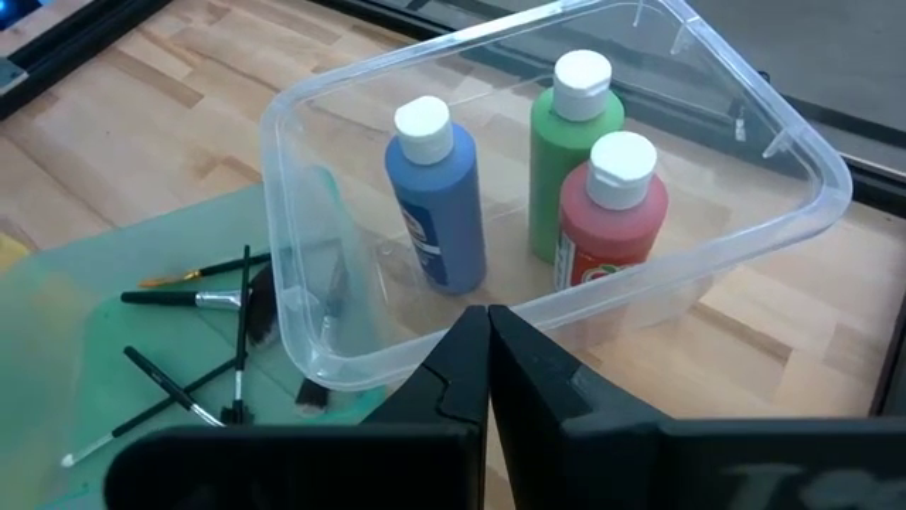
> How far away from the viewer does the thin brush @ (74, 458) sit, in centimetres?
roughly 32.9cm
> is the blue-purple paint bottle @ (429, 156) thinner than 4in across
yep
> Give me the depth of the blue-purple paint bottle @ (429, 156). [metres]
roughly 0.237m
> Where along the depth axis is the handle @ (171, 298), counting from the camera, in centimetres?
roughly 37.7cm
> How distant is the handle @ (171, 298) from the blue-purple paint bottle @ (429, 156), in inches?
roughly 10.8in
